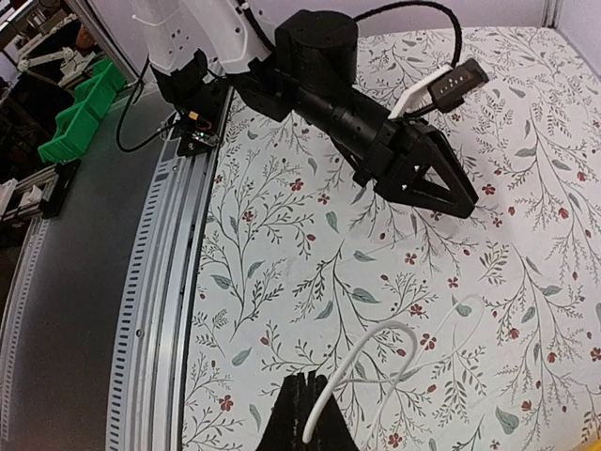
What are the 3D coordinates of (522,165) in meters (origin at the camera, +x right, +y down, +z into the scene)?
(0.289, -0.075, 0.346)

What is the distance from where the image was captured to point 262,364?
1.069ft

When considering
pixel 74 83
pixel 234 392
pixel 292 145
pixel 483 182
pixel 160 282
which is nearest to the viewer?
pixel 234 392

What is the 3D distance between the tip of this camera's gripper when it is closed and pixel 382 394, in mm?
232

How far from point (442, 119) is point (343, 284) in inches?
10.82

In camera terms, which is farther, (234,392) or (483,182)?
(483,182)

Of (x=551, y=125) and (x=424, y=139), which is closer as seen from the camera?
(x=424, y=139)

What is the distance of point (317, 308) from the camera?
34.0cm

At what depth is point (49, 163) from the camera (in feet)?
2.227

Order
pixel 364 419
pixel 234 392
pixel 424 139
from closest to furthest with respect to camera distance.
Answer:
1. pixel 424 139
2. pixel 364 419
3. pixel 234 392

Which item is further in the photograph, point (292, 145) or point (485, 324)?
point (292, 145)

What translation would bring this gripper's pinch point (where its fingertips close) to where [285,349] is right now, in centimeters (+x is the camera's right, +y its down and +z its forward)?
(-1.8, 8.3, 23.4)

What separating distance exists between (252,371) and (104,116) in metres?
0.774

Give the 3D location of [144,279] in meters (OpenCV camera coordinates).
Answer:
(-0.229, 0.081, 0.423)

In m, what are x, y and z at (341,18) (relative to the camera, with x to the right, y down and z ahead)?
(0.034, -0.176, 0.235)

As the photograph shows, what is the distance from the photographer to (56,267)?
502 millimetres

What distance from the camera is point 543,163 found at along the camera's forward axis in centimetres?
33.8

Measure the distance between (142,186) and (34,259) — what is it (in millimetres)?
351

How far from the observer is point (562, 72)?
15.58 inches

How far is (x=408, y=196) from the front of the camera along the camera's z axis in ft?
0.895

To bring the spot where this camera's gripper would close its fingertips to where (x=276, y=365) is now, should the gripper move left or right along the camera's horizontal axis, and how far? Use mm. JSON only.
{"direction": "left", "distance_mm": 28}

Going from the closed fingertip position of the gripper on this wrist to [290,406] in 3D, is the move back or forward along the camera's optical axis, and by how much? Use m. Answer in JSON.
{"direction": "back", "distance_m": 0.019}

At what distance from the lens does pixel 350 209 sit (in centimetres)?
38.7

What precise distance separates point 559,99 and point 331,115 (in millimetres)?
409

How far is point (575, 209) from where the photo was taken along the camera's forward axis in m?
0.298

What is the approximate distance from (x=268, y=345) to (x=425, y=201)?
222mm

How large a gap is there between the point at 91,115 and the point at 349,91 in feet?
2.404
